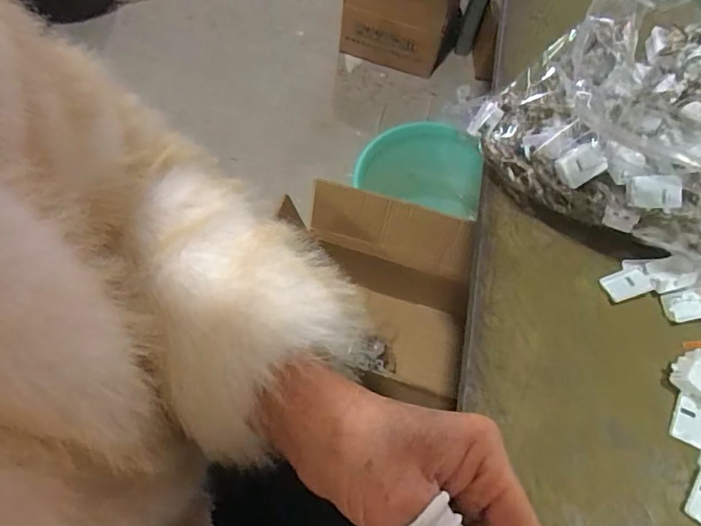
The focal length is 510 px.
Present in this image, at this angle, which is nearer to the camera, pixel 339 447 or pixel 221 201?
pixel 339 447

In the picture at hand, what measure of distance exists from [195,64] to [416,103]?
0.630 metres

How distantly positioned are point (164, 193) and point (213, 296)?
76 mm

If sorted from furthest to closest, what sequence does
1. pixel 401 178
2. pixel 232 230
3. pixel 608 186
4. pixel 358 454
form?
pixel 401 178, pixel 608 186, pixel 232 230, pixel 358 454

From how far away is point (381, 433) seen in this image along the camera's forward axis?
0.717ft

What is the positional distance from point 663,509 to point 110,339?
294 mm

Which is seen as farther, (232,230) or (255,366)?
(232,230)

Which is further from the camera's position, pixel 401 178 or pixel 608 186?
pixel 401 178

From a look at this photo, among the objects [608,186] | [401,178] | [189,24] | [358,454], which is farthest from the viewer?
[189,24]

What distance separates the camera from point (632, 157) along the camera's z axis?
0.985 feet

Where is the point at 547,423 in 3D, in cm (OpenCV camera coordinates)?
(11.3, 9.1, 30.2)

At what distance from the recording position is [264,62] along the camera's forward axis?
131.8 cm

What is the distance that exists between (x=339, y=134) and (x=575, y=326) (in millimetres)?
1035

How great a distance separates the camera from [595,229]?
357 mm

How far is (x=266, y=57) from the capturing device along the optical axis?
1346 mm

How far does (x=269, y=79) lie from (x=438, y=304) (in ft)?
2.353

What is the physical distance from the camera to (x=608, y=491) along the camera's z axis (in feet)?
0.950

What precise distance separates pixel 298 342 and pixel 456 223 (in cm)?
62.7

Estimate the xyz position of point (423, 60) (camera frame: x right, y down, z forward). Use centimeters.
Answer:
(20.2, -56.1, 135.7)

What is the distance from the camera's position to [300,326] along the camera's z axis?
245 mm

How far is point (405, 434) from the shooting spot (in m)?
0.218

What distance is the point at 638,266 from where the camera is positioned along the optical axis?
1.115ft

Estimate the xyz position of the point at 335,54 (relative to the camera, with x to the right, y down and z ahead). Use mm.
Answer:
(-42, -599, 1399)
